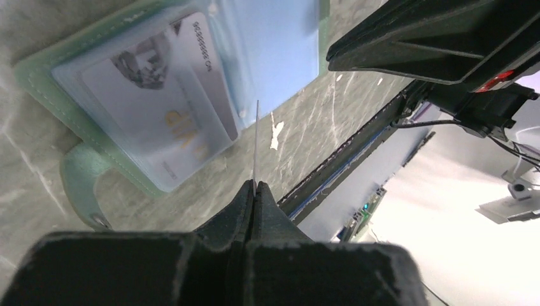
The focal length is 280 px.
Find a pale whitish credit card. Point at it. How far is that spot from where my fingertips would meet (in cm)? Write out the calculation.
Where the fingertips would meet: at (258, 187), depth ≈ 14.9 cm
Pale whitish credit card: at (156, 85), depth ≈ 11.8 cm
Forward = object depth − fingertip depth = 11.8 − 14.9 = -3.1 cm
Right of the fingertips ≈ -4.3 cm
Down from the fingertips ≈ -4.7 cm
Total distance = √(forward² + right² + down²) = √((-3.1)² + (-4.3)² + (-4.7)²) = 7.1 cm
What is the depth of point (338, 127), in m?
0.332
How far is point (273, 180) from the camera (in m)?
0.295
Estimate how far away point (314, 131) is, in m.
0.291
